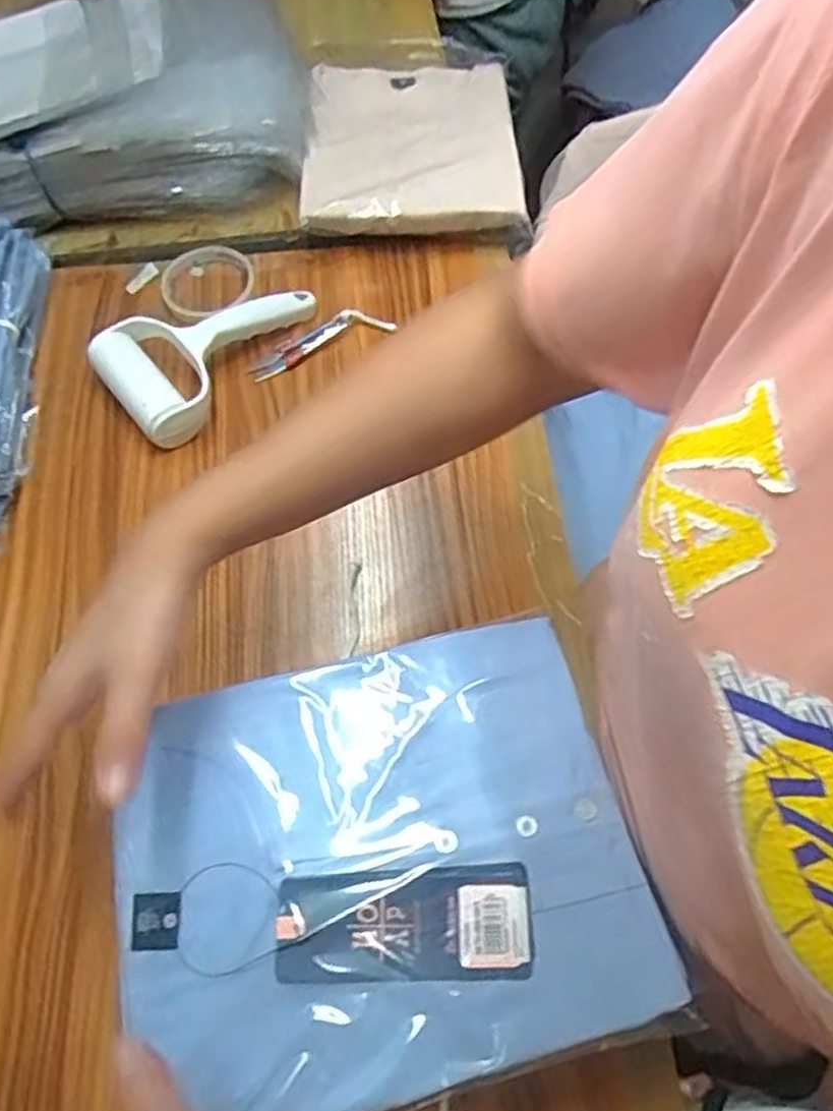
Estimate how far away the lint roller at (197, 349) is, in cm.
63.9
